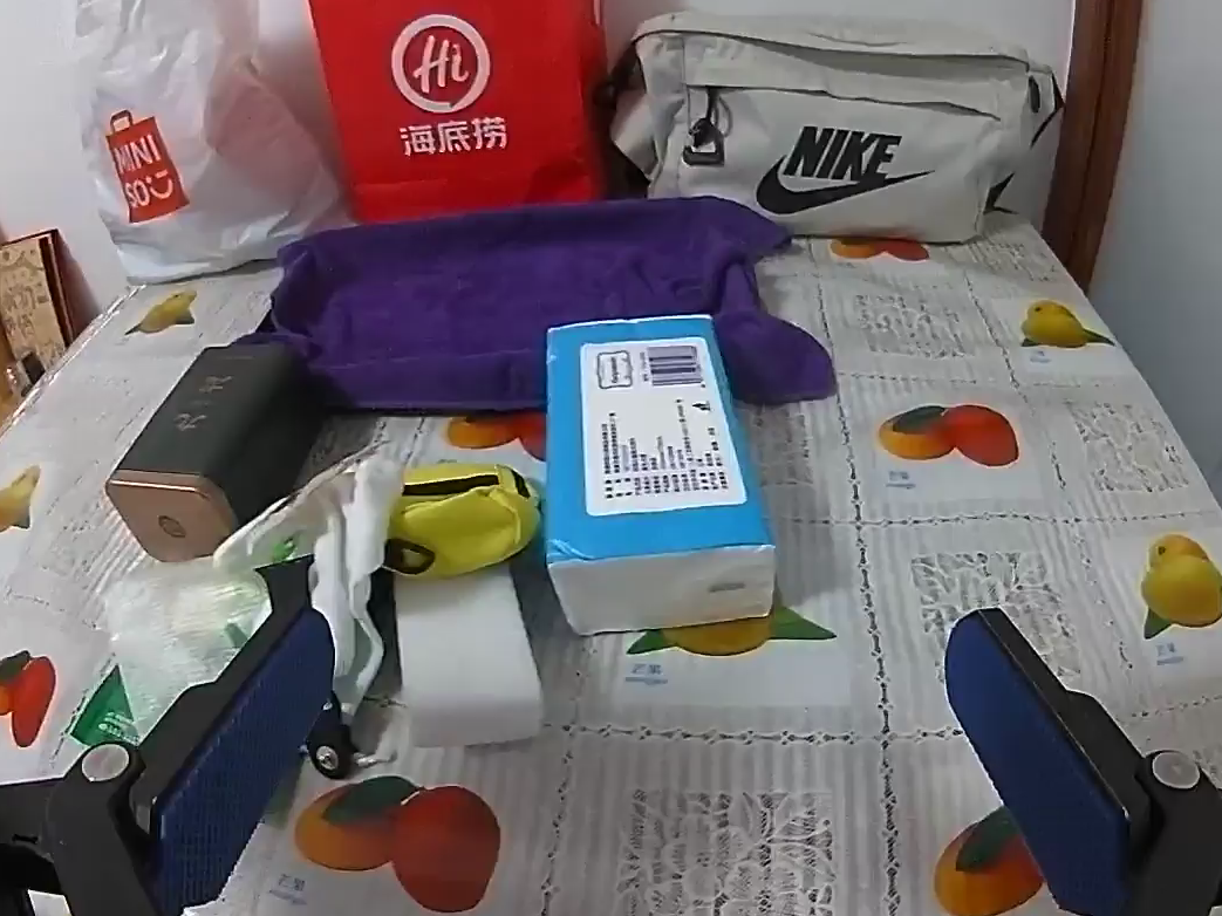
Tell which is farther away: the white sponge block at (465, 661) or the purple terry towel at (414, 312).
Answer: It would be the purple terry towel.
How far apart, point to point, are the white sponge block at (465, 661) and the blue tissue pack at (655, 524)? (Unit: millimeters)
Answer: About 91 millimeters apart.
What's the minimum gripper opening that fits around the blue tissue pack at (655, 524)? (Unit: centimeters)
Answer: About 8.5 centimeters.
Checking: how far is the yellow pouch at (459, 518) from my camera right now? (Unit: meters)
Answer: Looks like 0.269 meters.
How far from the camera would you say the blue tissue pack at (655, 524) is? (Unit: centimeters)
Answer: Around 27.6 centimeters.
